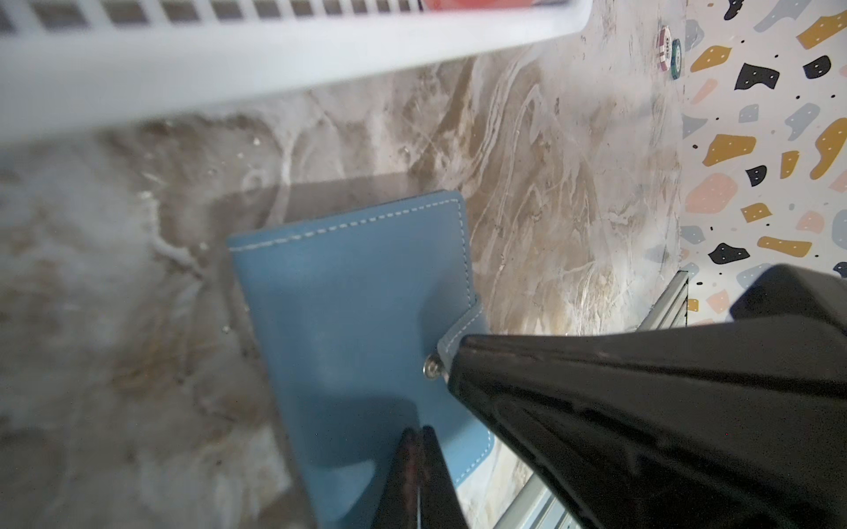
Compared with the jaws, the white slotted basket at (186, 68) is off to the left.
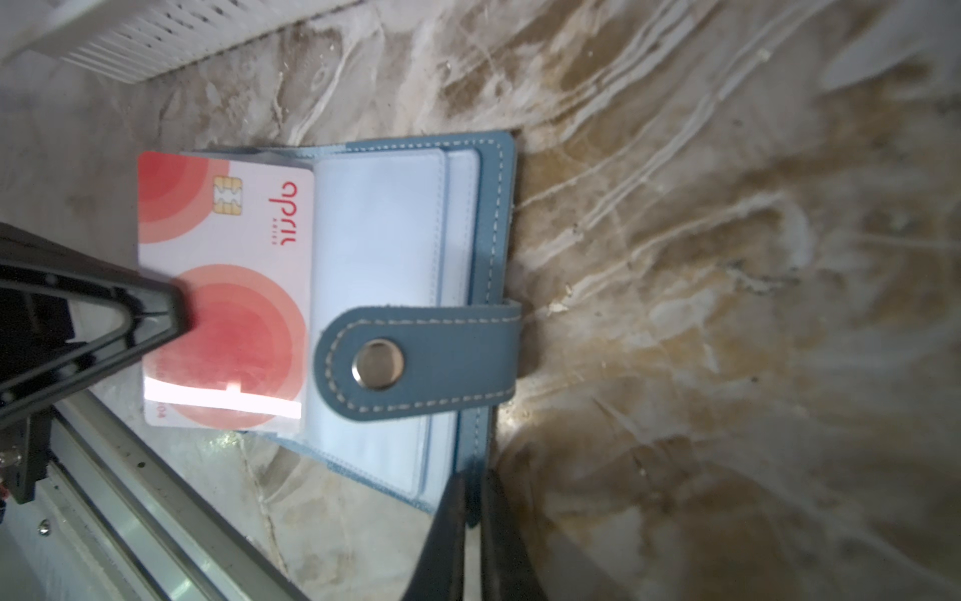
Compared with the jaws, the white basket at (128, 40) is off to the left.
